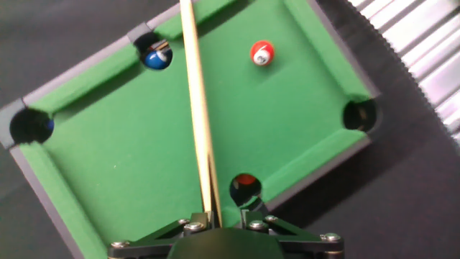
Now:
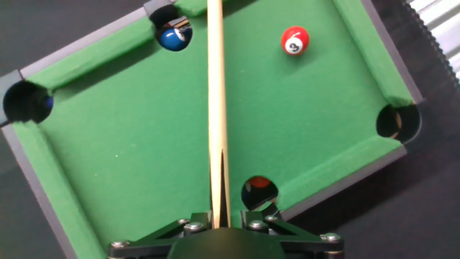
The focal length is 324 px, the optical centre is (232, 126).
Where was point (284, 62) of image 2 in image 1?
[256, 72]
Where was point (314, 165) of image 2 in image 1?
[290, 160]
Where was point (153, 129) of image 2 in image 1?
[145, 141]
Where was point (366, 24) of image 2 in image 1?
[322, 33]
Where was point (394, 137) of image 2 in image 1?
[360, 128]
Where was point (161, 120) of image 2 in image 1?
[151, 132]
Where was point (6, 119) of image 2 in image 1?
[13, 142]
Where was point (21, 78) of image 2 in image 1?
[24, 106]
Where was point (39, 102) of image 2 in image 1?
[41, 125]
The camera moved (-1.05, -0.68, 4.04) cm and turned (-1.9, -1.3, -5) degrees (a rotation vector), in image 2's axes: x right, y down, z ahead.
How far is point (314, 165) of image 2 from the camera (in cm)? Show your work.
Same point in image 1: (290, 160)
Lens distortion: small
Without the rotation = (290, 160) rotated by (1.9, 1.3, 5) degrees = (295, 155)
Disparity in x = 295 - 314 = -19 px
Pixels from centre = 295 - 232 = 63 px
Depth = (focal length · move right - pixels from centre · move ahead) / disparity = (324 · (-1.05) - 63 · 4.04) / (-19) = (-340.2 - 254.52) / (-19) = -594.72 / (-19) = 31.3 cm
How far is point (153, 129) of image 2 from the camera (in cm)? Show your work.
Same point in image 1: (145, 141)
Lens distortion: small
Without the rotation = (145, 141) rotated by (1.9, 1.3, 5) degrees = (152, 123)
Disparity in y = 123 - 129 = -6 px, too small to triangulate
Depth ≈ 30.1 cm
